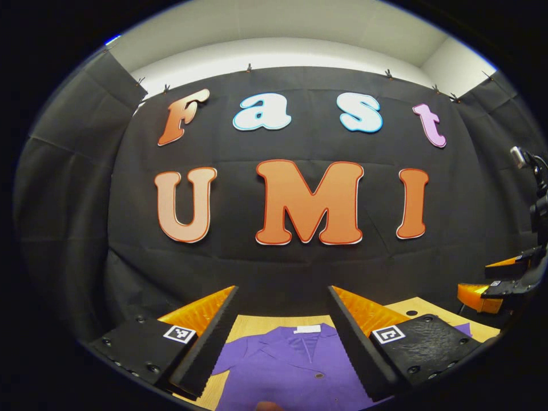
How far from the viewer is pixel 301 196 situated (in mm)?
620

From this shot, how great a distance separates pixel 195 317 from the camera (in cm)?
8.9

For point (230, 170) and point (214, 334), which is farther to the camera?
point (230, 170)

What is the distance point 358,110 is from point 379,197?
43.9 centimetres

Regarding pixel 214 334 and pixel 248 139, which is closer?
pixel 214 334

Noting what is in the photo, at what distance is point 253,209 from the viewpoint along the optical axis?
0.645 m

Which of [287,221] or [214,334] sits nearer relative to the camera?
[214,334]

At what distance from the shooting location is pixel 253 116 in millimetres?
681

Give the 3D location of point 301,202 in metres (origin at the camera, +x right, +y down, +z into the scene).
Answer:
(0.093, -0.010, 0.619)

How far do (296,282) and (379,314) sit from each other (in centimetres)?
61.5

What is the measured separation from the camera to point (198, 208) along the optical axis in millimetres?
669

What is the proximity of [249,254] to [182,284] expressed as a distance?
39.0cm

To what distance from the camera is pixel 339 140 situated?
0.630 meters

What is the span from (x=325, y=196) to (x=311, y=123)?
339 millimetres

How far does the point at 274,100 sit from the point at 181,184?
572 millimetres

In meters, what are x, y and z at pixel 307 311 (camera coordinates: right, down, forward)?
(0.142, 0.525, 0.659)

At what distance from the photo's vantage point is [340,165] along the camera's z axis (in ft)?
2.002

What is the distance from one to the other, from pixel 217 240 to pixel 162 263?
1.115 feet

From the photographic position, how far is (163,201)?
699 mm

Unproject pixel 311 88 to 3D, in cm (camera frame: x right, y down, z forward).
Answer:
(16.4, -61.2, 66.1)

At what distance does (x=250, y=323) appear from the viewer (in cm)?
62.0
